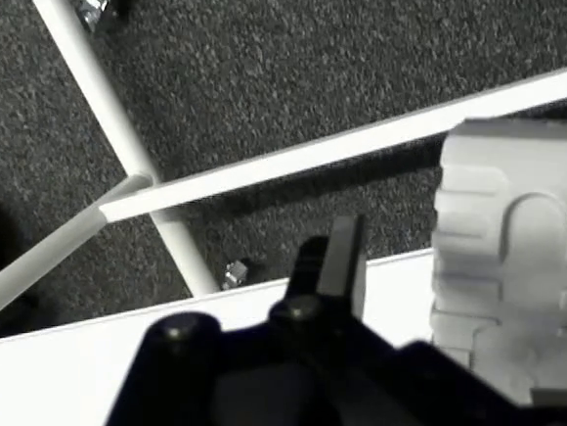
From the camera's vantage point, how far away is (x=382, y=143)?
0.728 m

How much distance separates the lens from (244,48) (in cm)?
96.5

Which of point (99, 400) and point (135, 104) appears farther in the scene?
point (135, 104)

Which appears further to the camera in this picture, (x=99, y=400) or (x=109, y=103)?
(x=109, y=103)

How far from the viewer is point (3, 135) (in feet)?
3.869

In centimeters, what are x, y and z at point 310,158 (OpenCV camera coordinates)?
(3.0, -5.9, 76.9)

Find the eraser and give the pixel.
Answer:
(539, 255)

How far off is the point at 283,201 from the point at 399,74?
26.6cm

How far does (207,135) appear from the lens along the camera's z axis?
104.8 cm

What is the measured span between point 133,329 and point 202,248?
81.6cm

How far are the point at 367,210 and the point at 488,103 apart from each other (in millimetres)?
366

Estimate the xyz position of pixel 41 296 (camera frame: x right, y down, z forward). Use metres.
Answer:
(-0.417, 0.146, 1.332)

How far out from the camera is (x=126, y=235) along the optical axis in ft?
3.939

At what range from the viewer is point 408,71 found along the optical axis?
0.896 metres

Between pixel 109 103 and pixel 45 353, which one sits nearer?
pixel 45 353

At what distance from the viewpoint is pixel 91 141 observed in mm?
1126

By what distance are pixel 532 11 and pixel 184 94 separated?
48.8cm

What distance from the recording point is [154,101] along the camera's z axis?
1.054 meters
